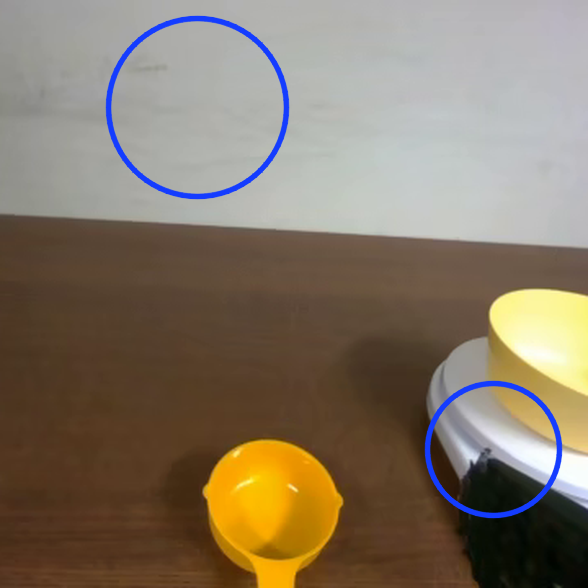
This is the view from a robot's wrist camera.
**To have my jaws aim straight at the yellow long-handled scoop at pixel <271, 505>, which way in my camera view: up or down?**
down

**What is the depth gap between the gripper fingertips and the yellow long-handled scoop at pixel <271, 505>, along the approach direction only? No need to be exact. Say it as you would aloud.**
thirteen centimetres

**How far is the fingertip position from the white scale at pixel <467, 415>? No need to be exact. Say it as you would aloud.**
twenty-seven centimetres

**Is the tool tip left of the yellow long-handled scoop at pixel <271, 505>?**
yep

